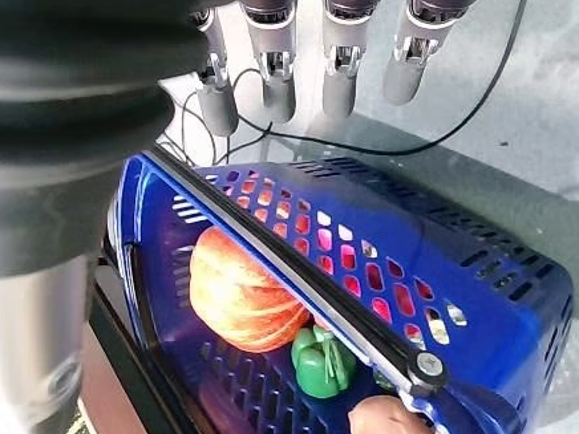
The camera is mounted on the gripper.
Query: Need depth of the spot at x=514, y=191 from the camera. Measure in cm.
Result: I'd say 48.0 cm.
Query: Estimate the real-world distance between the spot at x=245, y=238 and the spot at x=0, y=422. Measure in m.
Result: Somewhere around 0.215 m.
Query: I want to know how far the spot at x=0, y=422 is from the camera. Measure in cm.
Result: That's 6.6 cm.
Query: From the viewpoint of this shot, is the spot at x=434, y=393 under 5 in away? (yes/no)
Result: no
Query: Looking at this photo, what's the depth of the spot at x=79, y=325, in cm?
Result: It's roughly 6.8 cm from the lens.
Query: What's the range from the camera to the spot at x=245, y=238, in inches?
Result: Roughly 11.0 in from the viewpoint.
